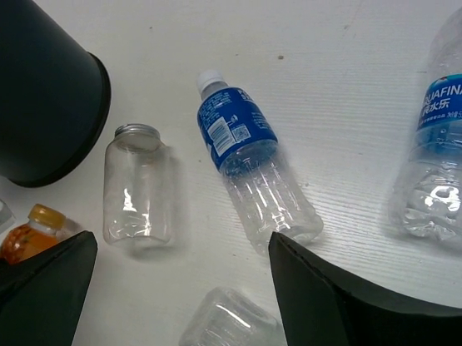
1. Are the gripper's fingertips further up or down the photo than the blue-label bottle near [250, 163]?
down
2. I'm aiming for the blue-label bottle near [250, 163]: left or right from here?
right
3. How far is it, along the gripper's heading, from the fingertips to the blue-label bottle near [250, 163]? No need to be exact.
~5 inches
